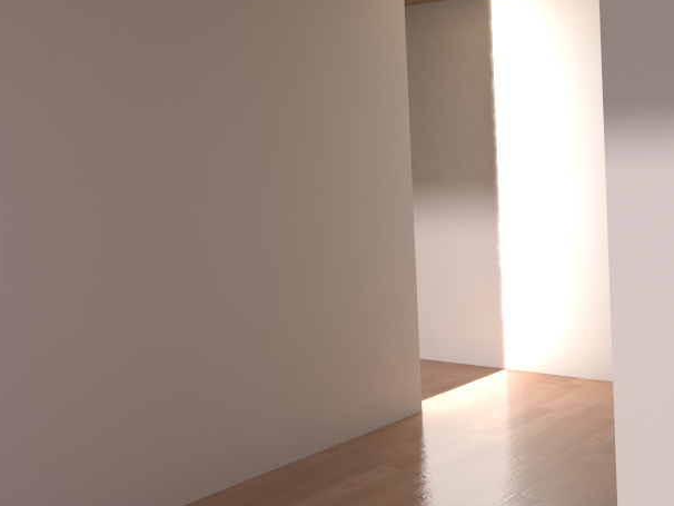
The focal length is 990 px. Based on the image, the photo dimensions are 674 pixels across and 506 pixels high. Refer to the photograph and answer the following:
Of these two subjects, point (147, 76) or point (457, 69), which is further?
point (457, 69)

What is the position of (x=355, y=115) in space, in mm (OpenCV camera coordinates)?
(104, -785, 5581)

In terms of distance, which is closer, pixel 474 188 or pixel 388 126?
pixel 388 126

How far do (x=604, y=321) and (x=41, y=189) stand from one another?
3.93m

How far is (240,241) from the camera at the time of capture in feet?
16.3

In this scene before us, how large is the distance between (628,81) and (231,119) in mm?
2266

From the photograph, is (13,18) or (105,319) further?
(105,319)

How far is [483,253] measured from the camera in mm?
7148

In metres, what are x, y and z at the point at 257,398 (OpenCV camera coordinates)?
(-0.40, 0.73, 5.09)

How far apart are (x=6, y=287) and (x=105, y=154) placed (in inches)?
28.1

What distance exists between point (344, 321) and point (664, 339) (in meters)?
2.58

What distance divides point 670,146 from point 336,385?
2.86 metres

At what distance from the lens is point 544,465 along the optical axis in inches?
196

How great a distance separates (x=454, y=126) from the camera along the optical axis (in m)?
7.19

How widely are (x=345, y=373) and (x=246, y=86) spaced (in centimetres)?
171

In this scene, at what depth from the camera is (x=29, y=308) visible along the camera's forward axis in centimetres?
412

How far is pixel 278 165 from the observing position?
5139 millimetres

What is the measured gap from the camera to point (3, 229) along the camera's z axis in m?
4.02

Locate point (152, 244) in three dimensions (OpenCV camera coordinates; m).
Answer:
(-0.83, -0.04, 4.57)

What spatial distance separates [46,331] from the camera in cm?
418

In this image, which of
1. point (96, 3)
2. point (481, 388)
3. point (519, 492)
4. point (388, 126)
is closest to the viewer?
point (96, 3)

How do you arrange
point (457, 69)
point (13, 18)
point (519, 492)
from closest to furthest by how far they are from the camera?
point (13, 18) < point (519, 492) < point (457, 69)

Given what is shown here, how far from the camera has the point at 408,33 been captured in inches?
290
